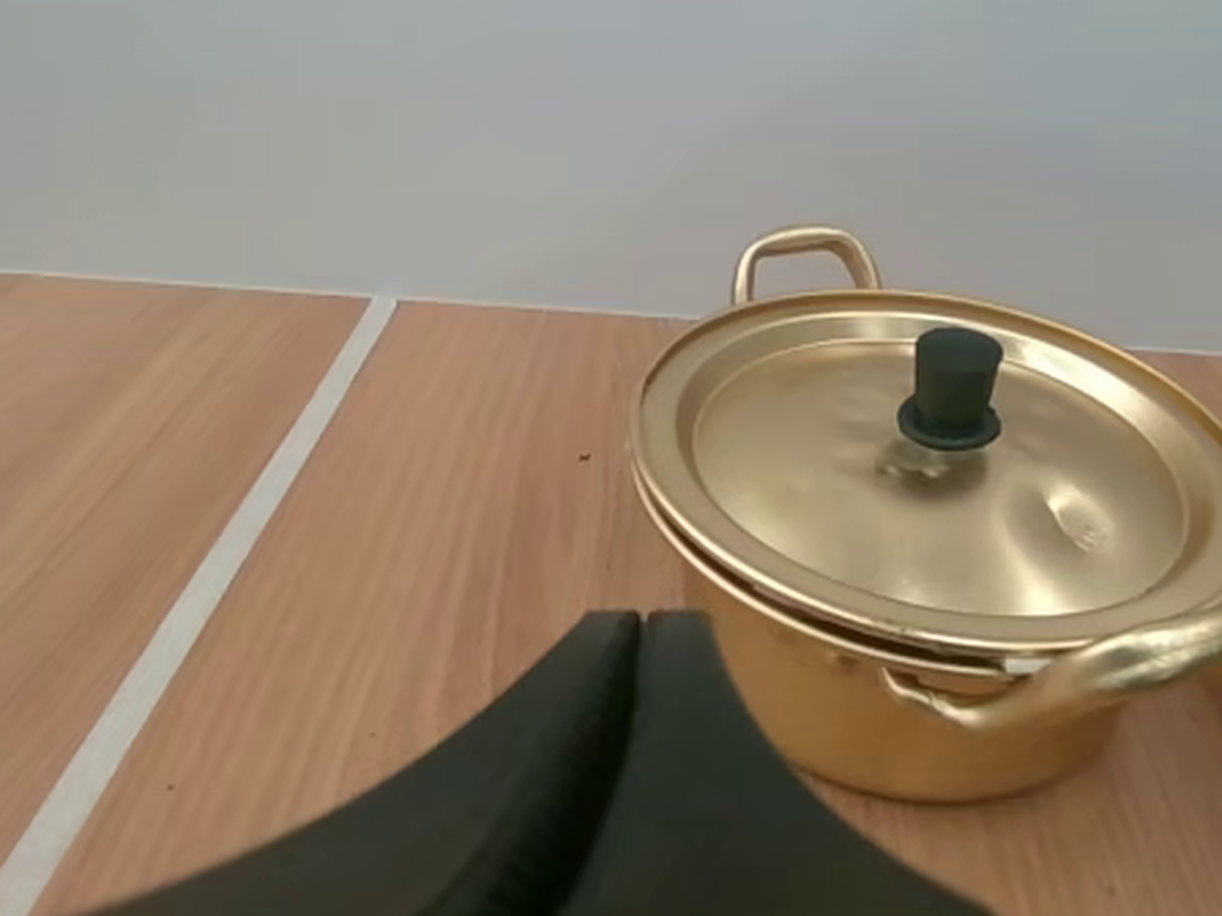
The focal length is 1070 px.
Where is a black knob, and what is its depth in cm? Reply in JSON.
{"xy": [947, 416], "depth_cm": 27.8}
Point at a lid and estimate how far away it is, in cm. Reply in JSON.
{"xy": [928, 471], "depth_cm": 27.1}
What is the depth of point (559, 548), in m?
0.35
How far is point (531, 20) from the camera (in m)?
0.42
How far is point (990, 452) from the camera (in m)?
0.28
